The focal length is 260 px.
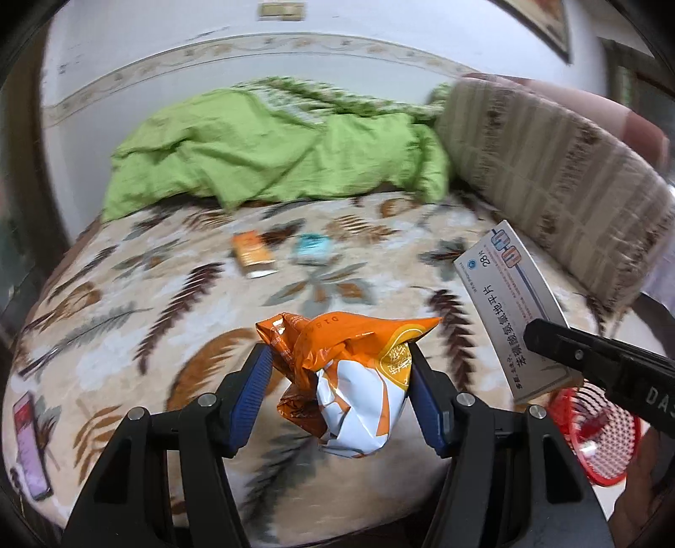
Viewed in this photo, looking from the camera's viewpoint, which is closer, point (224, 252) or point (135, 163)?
point (224, 252)

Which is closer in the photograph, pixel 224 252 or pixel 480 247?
pixel 480 247

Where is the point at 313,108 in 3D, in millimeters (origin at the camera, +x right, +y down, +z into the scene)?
(-70, -512, 647)

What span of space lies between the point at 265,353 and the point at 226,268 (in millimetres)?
337

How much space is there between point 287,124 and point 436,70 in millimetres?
837

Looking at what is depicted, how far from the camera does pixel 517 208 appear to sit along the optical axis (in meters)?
0.56

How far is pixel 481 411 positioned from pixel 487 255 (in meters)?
0.11

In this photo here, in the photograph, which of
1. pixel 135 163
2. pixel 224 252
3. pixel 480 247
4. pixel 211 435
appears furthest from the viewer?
pixel 135 163

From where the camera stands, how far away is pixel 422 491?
16.7cm

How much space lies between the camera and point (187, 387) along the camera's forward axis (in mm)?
228

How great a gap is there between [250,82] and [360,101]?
0.38 m

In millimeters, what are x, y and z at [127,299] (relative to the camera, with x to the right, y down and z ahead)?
(-343, 29, 323)

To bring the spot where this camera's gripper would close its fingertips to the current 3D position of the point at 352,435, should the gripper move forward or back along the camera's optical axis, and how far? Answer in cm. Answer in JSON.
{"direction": "back", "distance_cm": 5.2}

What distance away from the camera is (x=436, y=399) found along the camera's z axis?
0.246ft

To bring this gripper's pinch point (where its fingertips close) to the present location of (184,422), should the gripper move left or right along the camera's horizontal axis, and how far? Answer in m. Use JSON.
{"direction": "left", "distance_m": 0.046}

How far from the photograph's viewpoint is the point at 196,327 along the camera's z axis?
0.984 ft

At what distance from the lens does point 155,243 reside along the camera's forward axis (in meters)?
0.46

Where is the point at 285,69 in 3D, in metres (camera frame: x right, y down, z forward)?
(-0.185, -0.770, 0.699)

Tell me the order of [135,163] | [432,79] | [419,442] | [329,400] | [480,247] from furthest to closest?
[432,79]
[135,163]
[419,442]
[480,247]
[329,400]

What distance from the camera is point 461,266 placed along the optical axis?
163 mm

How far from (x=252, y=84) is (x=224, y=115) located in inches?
9.96

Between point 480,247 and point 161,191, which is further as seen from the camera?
point 161,191

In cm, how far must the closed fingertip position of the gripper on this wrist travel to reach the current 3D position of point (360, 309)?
21.9

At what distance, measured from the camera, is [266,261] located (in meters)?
0.39

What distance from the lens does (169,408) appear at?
202 millimetres

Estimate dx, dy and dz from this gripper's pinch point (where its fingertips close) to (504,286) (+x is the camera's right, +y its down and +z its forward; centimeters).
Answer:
(10.1, -3.2, 0.2)

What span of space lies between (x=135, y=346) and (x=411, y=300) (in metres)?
0.39
